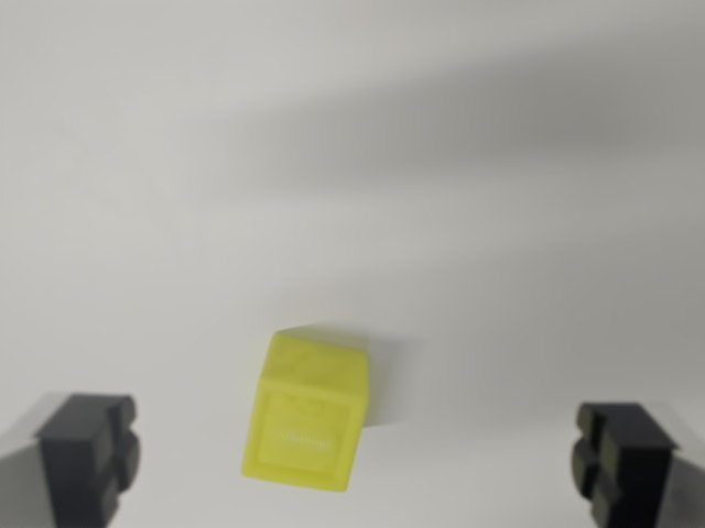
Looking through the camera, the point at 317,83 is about 27.8 centimetres away.
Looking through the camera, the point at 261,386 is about 26.3 centimetres away.
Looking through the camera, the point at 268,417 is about 26.8 centimetres away.
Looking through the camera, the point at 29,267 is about 30.3 centimetres away.
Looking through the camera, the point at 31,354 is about 31.8 centimetres away.
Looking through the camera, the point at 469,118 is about 28.3 centimetres away.
